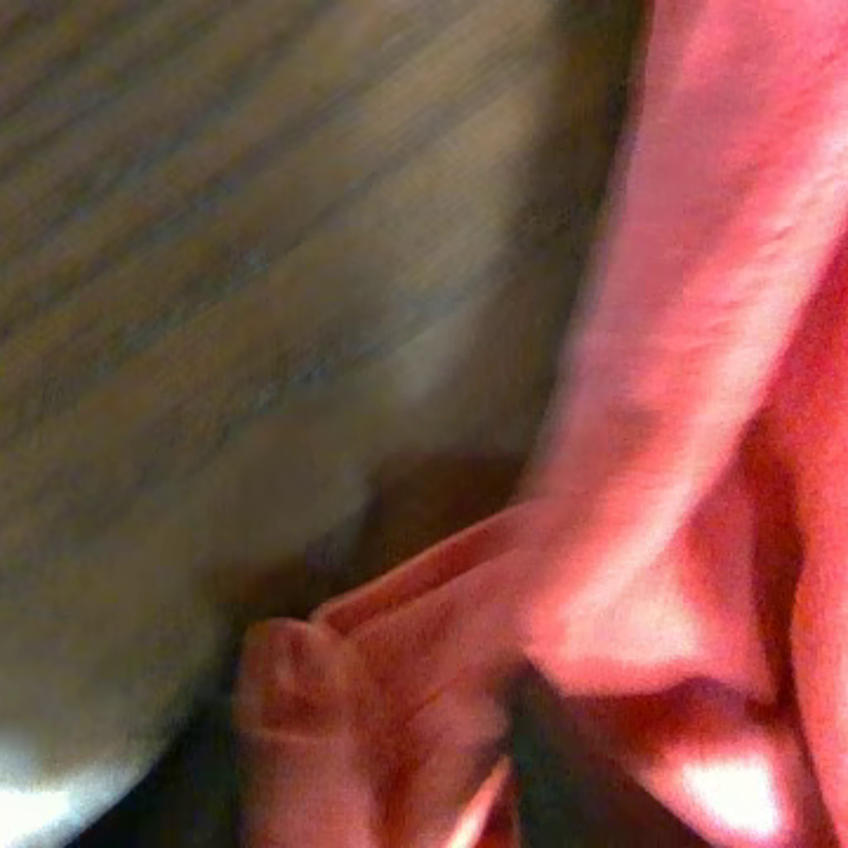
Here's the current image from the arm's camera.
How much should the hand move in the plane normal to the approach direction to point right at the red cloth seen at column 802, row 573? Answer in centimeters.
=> Jog 5.3 centimeters right and 1.5 centimeters up.
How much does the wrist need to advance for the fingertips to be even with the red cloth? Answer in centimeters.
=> 0.6 centimeters ahead.
